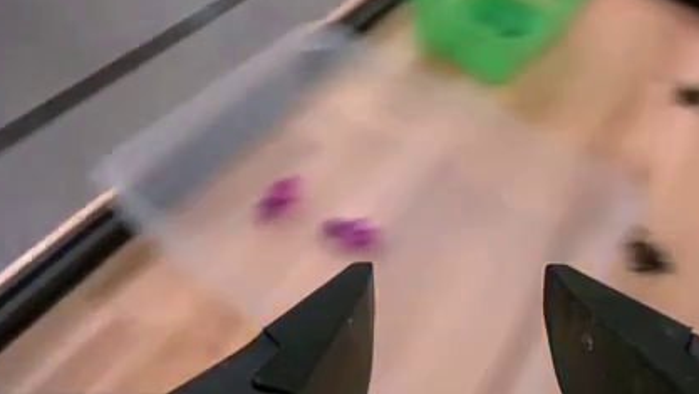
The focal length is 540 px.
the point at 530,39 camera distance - 413 mm
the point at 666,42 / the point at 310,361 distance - 553 mm
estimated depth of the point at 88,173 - 1479 mm
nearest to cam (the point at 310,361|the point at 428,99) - the point at 310,361
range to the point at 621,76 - 459 mm
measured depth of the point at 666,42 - 491 mm
